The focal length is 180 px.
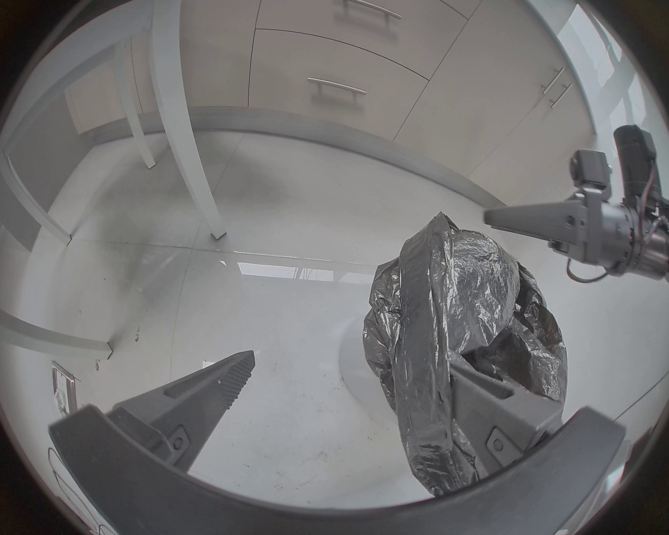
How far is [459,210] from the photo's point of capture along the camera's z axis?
68.7 centimetres

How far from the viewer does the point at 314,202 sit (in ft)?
1.448

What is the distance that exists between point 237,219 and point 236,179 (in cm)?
13.5

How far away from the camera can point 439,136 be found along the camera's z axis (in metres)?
0.466

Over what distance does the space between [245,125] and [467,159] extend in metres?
0.815

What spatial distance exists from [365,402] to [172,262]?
0.461 m

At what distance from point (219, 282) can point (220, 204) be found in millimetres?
192

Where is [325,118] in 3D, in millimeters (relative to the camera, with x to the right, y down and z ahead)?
(-27, -445, 441)

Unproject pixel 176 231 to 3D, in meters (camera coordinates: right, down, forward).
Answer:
(-0.337, -0.079, 0.304)

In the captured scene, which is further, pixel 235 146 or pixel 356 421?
pixel 235 146

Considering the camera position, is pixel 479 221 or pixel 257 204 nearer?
pixel 257 204

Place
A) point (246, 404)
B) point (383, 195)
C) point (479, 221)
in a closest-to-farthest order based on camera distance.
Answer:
point (246, 404) < point (383, 195) < point (479, 221)

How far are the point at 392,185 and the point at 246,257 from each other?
0.523 metres

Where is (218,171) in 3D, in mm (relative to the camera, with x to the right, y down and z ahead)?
(-312, -259, 395)

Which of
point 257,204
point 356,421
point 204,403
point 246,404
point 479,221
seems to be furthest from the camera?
point 479,221

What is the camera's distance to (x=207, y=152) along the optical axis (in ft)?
1.353

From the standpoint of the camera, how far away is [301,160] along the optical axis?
1.636 ft

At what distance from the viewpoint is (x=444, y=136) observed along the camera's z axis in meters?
0.463

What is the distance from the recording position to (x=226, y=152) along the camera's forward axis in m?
0.431

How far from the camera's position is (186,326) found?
0.250m

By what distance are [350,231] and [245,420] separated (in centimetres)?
44.3

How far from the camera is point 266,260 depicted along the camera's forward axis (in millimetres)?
345

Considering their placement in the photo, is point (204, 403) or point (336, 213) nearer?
point (204, 403)
